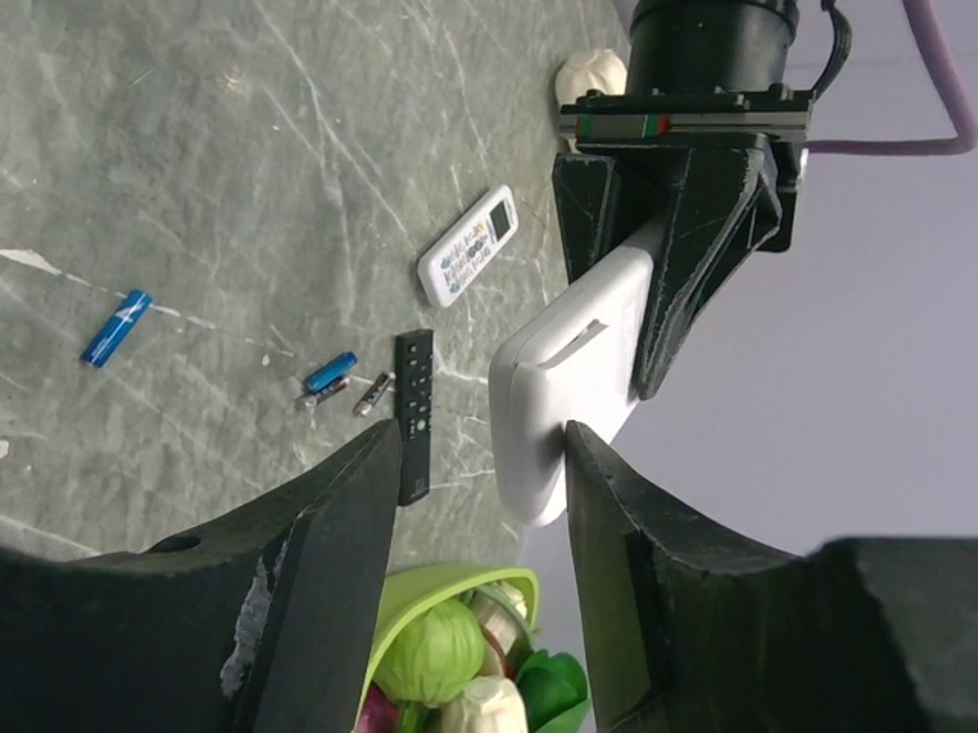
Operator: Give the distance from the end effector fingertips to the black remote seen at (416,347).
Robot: 0.35 meters
